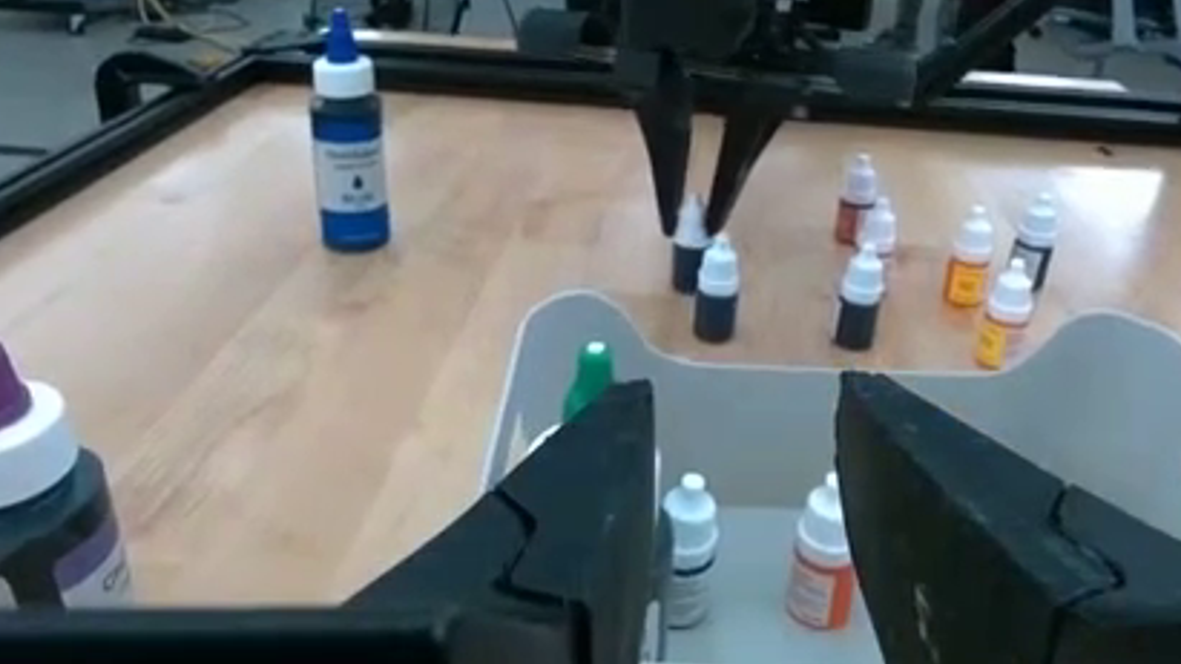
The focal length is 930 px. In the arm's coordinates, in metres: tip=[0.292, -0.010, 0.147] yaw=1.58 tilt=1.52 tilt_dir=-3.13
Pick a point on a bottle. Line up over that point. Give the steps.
Bottle: at (15, 515)
Spot straight below the gripper: below the image
Offset right in the image ≈ -0.134 m
Offset up in the image ≈ 0.054 m
Image right, in the arm's axes = (cos(yaw), sin(yaw)) = (cos(1.58), sin(1.58)) = (-0.009, 1.000)
Image up, in the arm's axes = (-sin(yaw), cos(yaw)) = (-1.000, -0.009)
Move = offset right * image right + offset up * image up = -0.134 * (-0.009, 1.000) + 0.054 * (-1.000, -0.009) = (-0.053, -0.134) m
Target = tip + move = (0.292, -0.010) + (-0.053, -0.134) = (0.239, -0.144) m
Distance to move = sqrt((-0.053)^2 + (-0.134)^2) = 0.144 m
Already lined up (within 0.02 m)? 0.144 >= 0.02, so no
